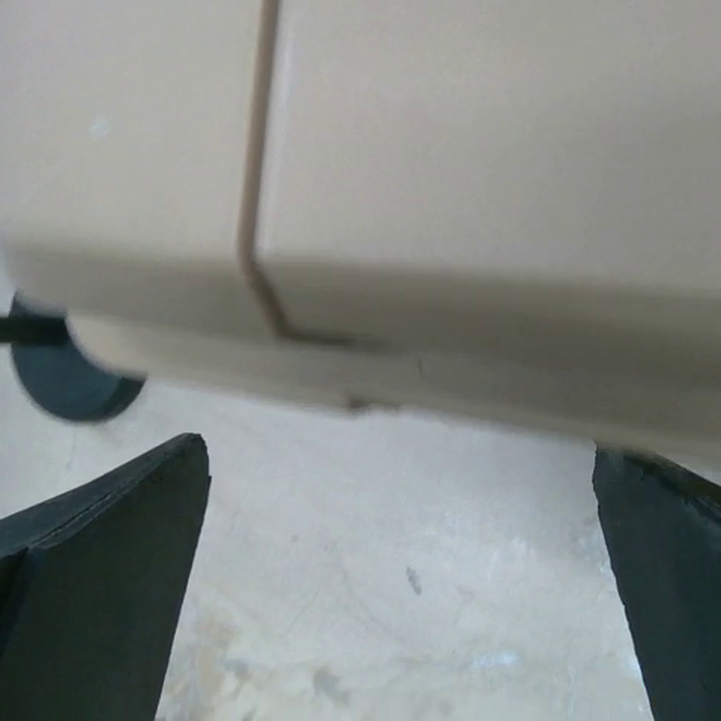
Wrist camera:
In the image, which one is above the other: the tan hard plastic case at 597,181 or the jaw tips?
the tan hard plastic case at 597,181
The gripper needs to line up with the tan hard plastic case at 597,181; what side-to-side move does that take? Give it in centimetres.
2.0 cm right
